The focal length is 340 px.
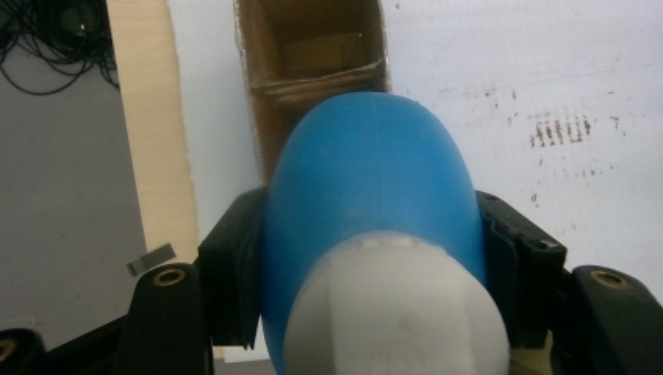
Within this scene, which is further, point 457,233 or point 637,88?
point 637,88

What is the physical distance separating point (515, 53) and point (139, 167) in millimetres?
493

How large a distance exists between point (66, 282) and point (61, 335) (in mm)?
195

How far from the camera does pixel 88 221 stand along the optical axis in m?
1.14

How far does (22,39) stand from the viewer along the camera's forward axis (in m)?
1.11

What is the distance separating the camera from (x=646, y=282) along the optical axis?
41.0cm

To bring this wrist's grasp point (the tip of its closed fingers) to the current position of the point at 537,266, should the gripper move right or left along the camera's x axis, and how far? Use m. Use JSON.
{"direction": "right", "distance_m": 0.035}

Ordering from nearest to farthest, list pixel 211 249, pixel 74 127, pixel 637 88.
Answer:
pixel 211 249, pixel 637 88, pixel 74 127

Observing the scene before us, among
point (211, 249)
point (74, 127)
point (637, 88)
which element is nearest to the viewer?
point (211, 249)

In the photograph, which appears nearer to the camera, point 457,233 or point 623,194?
point 457,233

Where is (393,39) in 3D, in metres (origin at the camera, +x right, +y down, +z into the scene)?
(0.073, -0.178, 0.405)

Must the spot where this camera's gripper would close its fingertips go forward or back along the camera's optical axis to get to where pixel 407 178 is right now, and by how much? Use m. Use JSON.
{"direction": "back", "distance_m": 0.035}

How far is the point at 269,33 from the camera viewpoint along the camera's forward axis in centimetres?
33.8

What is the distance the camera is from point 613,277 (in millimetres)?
69

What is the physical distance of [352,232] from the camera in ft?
0.24

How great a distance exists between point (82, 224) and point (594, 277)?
140.3 centimetres

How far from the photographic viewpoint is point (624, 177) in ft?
1.32

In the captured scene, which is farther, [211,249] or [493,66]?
[493,66]

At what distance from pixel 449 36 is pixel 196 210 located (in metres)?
0.38

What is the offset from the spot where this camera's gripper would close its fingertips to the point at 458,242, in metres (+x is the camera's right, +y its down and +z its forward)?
(0.020, 0.005, -0.034)

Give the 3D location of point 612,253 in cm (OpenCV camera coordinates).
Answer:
(34.1, 8.0, 40.9)

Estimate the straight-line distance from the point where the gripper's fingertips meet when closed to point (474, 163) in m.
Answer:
0.34

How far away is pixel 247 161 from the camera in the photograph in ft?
1.40

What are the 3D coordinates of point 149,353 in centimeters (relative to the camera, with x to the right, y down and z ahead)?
(-2.8, 2.6, 5.2)

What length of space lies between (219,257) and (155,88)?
0.44 m

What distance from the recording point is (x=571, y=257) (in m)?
0.41

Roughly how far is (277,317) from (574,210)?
450mm
